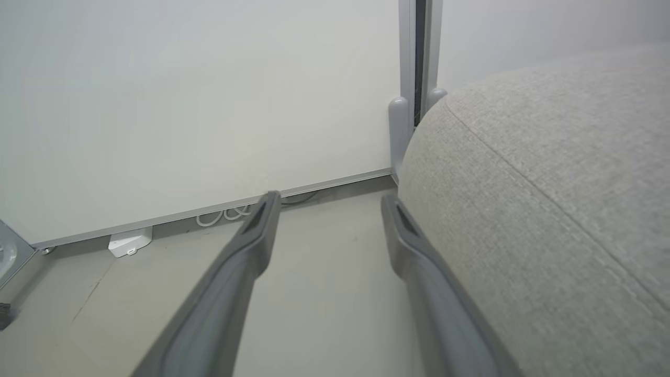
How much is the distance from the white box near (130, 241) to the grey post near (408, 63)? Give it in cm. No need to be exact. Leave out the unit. 77
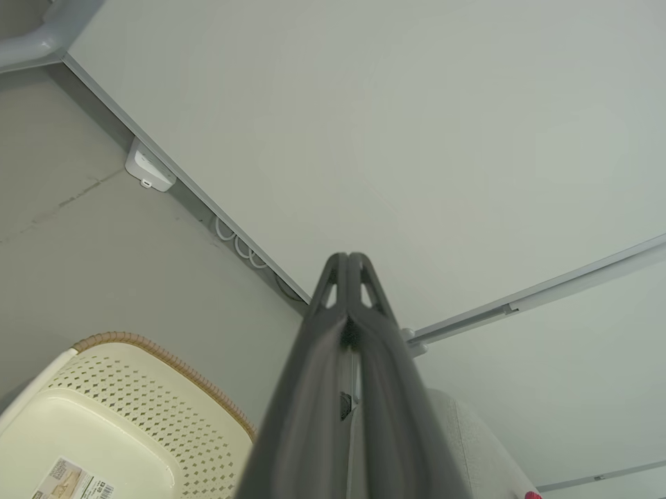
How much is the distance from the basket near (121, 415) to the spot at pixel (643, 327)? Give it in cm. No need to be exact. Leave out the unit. 118
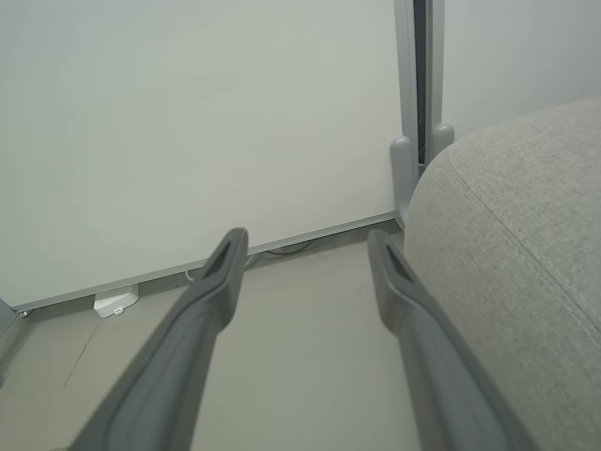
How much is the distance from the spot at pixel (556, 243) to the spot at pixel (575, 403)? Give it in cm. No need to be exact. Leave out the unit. 8
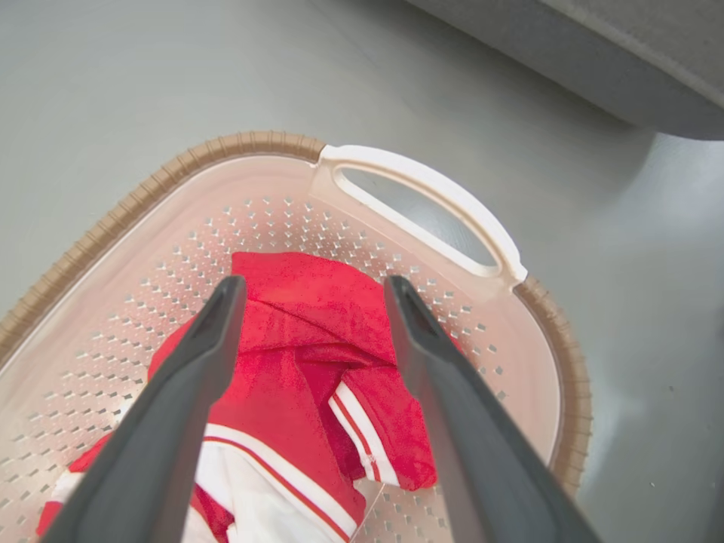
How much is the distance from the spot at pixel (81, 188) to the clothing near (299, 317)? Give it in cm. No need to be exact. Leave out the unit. 27
